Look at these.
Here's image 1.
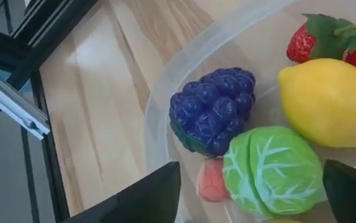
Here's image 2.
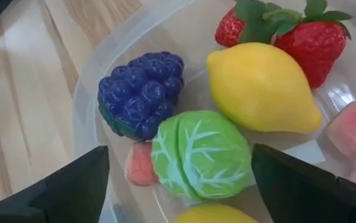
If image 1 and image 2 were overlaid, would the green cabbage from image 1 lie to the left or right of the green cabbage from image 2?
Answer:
right
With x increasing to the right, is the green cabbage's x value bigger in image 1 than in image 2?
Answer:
yes
